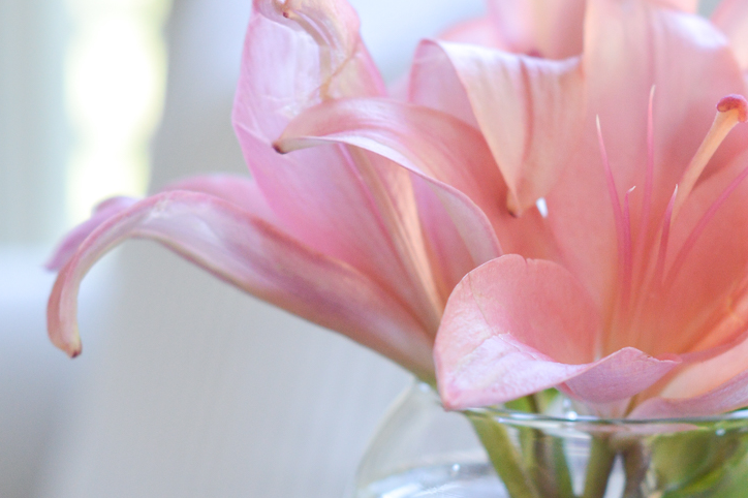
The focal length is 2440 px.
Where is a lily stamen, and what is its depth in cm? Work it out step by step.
Position in the image: (712, 142)
Edge pixels: (675, 207), (742, 97)
Size in the image = √((742 - 675)² + (207 - 97)²) = 129 px
Actual size ≈ 3.0 cm
Distance = focal length · actual size / size in the image = 2440 · 3.0 / 129 = 56.7 cm
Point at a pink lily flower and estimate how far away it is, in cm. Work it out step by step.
Position in the image: (326, 197)
Edge pixels: (61, 244), (536, 212)
Size in the image = √((536 - 61)² + (244 - 212)²) = 476 px
Actual size ≈ 12.0 cm
Distance = focal length · actual size / size in the image = 2440 · 12.0 / 476 = 61.5 cm
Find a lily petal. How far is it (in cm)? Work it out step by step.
Position in the image: (246, 268)
Edge pixels: (88, 234), (427, 330)
Size in the image = √((427 - 88)² + (330 - 234)²) = 352 px
Actual size ≈ 9.0 cm
Distance = focal length · actual size / size in the image = 2440 · 9.0 / 352 = 62.4 cm
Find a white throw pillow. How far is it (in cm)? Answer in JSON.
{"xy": [199, 353], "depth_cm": 119.8}
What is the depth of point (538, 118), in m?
0.597
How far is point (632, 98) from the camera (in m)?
0.607
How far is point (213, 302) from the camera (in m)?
1.199
